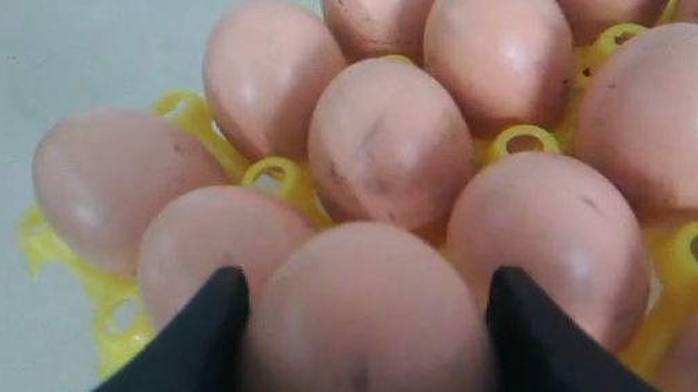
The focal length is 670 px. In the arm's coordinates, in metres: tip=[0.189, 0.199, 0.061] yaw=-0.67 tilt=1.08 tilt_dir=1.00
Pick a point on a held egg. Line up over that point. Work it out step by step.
Held egg: pixel (369, 385)
Where the gripper would land: (370, 316)
Gap right in the image ~ 0.004 m
Gap up in the image ~ -0.023 m
Image right, in the arm's axes = (cos(yaw), sin(yaw)) = (cos(-0.67), sin(-0.67)) = (0.784, -0.621)
Image up, in the arm's axes = (-sin(yaw), cos(yaw)) = (0.621, 0.784)
Move = gap right * image right + gap up * image up = 0.004 * (0.784, -0.621) + (-0.023) * (0.621, 0.784) = (-0.011, -0.021) m
New position = tip + move = (0.189, 0.199) + (-0.011, -0.021) = (0.178, 0.178) m
Distance to move = sqrt((-0.011)**2 + (-0.021)**2) = 0.024 m
Lined up before moving (within 0.02 m)? 0.024 >= 0.02, so no
